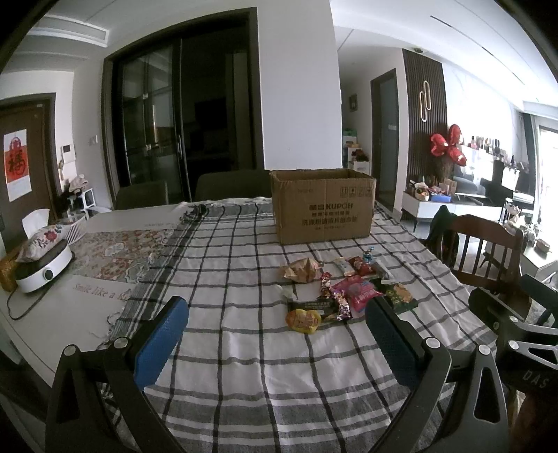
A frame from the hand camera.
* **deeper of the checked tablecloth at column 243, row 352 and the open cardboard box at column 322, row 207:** The open cardboard box.
